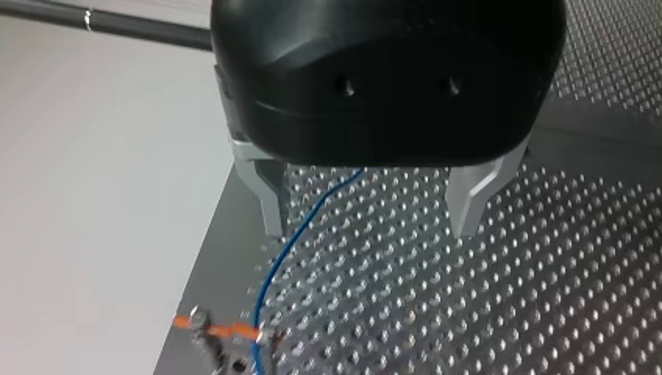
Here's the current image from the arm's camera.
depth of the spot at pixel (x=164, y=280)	15 in
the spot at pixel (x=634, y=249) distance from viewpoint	17 in
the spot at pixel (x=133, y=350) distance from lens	13 in
